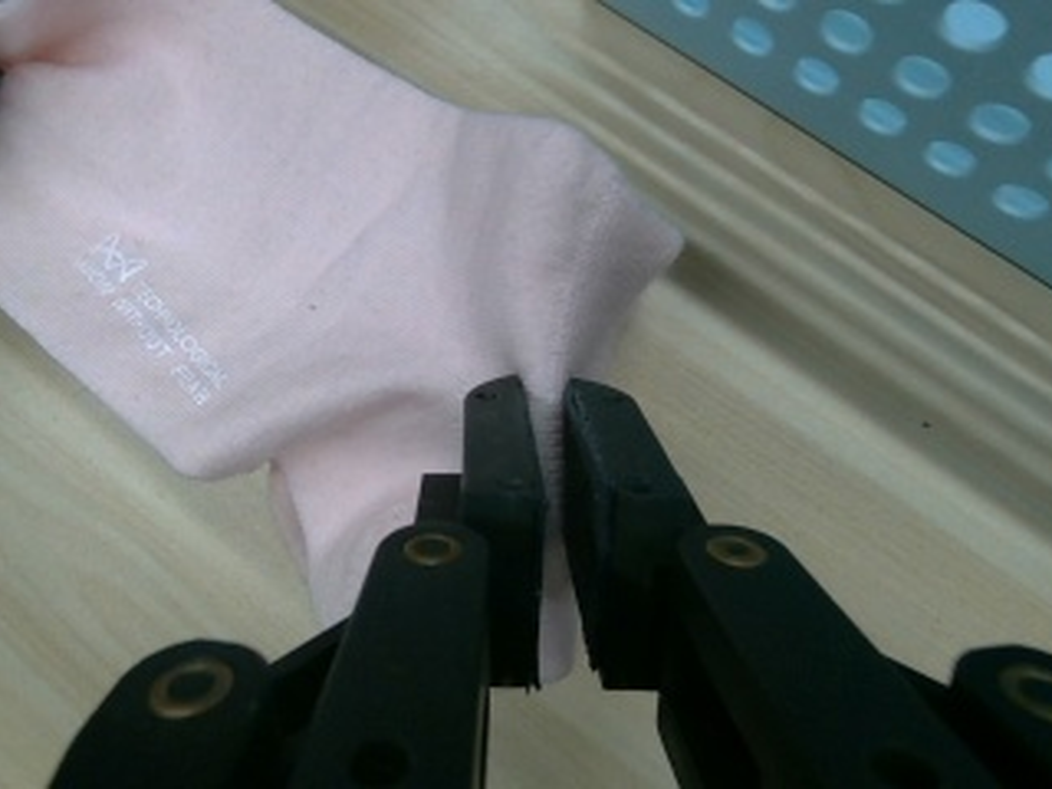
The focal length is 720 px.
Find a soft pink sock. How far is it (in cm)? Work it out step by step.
Position in the image: (290, 248)
Opposite edges: (95, 391), (394, 76)
Span in the image = sqrt((394 - 95)^2 + (391 - 76)^2) = 434 px
True span ≈ 7.2 cm
Depth = focal length * true span / span in the image = 720 * 7.2 / 434 = 11.9 cm
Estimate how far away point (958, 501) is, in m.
0.153
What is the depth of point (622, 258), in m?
0.113
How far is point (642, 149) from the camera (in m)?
0.166
